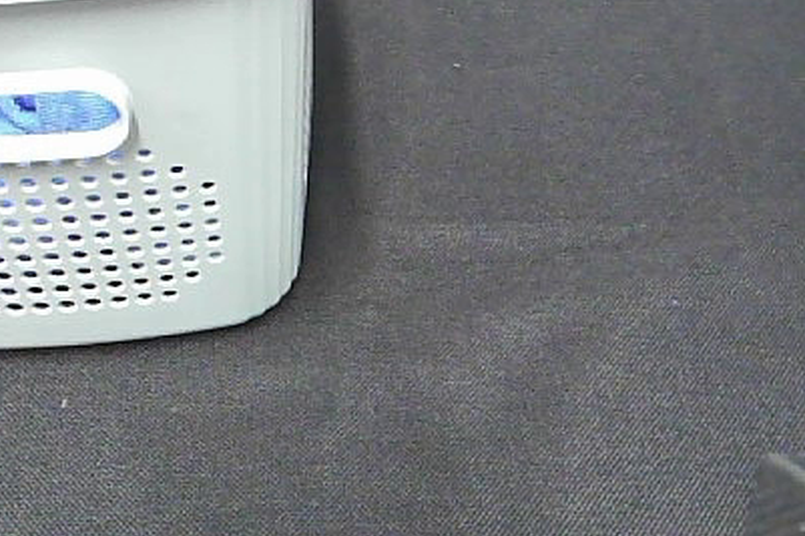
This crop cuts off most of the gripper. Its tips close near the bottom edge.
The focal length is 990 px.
The grey perforated laundry basket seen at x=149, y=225: nearer than 0.5 meters to the end effector's fingertips?
A: No
B: Yes
B

